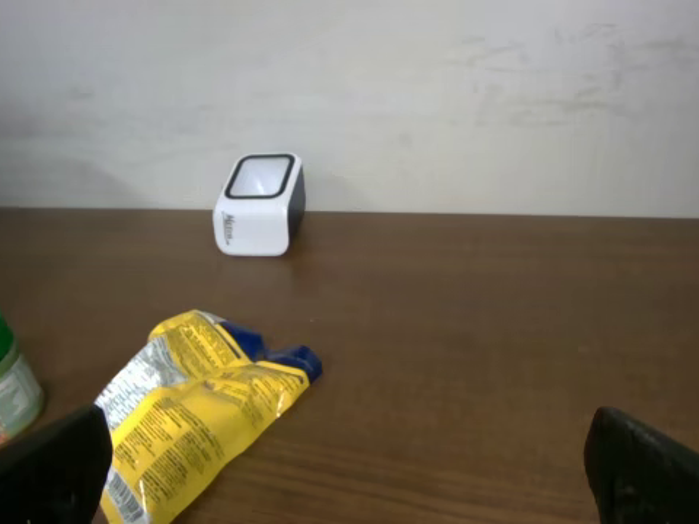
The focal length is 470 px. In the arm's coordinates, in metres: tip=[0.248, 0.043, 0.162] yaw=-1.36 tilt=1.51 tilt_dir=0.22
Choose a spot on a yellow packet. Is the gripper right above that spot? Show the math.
Yellow packet: pixel (201, 392)
Spot straight below the gripper: below the picture
Gap right in the picture ≈ -0.109 m
Gap up in the picture ≈ 0.174 m
Picture right, in the arm's axes = (cos(yaw), sin(yaw)) = (cos(-1.36), sin(-1.36)) = (0.209, -0.978)
Picture up, in the arm's axes = (-sin(yaw), cos(yaw)) = (0.978, 0.209)
Move = gap right × picture right + gap up × picture up = -0.109 × (0.209, -0.978) + 0.174 × (0.978, 0.209) = (0.147, 0.143) m
Target = tip + move = (0.248, 0.043) + (0.147, 0.143) = (0.395, 0.186) m
Length of the move = √(0.147² + 0.143²) = 0.205 m
Lined up (within 0.02 m)? 0.205 ≥ 0.02, so no
